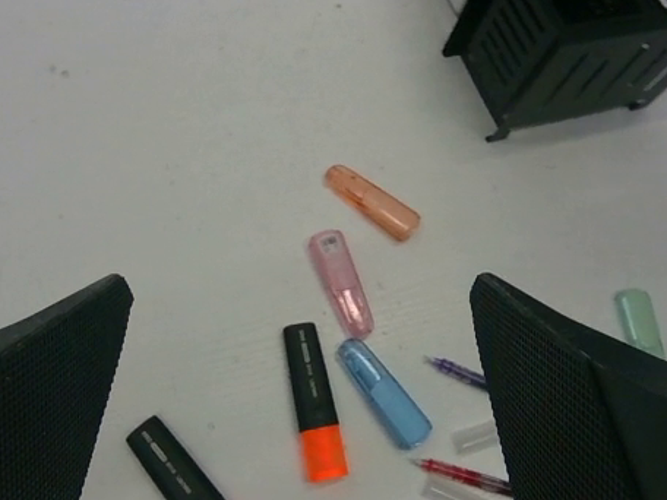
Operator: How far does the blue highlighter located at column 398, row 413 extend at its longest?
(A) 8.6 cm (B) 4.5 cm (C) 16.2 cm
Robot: A
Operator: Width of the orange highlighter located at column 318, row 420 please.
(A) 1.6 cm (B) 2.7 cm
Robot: B
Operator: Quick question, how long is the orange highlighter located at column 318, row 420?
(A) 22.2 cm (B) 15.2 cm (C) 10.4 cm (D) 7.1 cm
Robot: C
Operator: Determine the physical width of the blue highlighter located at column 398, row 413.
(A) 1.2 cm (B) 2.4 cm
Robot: B
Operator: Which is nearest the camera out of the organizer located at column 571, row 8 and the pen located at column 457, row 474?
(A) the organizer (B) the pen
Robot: B
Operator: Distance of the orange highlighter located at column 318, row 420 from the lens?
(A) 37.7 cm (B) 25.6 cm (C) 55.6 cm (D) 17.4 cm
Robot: A
